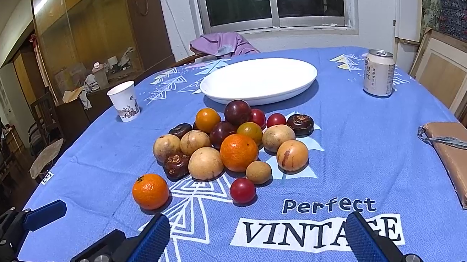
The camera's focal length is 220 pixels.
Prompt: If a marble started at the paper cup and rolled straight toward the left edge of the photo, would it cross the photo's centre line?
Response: no

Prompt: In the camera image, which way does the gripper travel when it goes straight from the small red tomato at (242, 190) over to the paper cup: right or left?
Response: left

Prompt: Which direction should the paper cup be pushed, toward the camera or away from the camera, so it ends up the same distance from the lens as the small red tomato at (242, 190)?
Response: toward the camera

